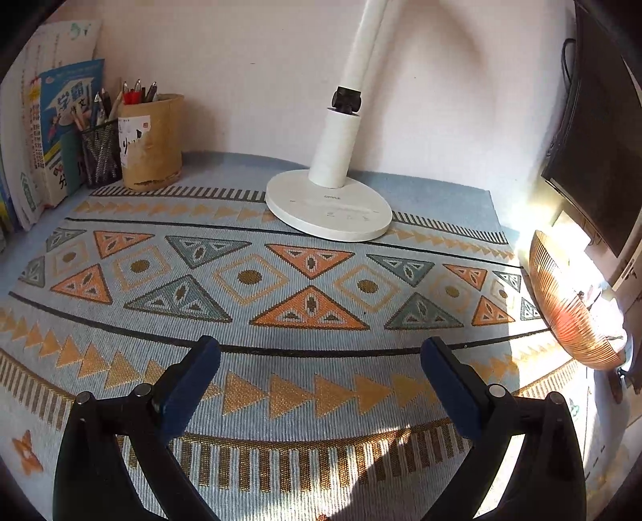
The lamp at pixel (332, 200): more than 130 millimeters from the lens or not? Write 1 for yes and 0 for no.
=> 1
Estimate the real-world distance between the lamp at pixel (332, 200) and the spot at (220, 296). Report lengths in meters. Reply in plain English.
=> The lamp at pixel (332, 200) and the spot at (220, 296) are 0.176 meters apart.
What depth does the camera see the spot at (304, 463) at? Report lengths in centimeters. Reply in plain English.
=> Seen from the camera, the spot at (304, 463) lies at a depth of 10.1 centimeters.
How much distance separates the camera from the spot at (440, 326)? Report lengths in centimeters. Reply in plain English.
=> Looking through the camera, the spot at (440, 326) is about 19.4 centimeters away.
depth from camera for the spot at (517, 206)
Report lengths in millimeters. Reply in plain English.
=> The range from the camera to the spot at (517, 206) is 425 millimeters.
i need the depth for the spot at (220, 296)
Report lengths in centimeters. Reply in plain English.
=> From the lens, the spot at (220, 296) is about 17.3 centimeters away.
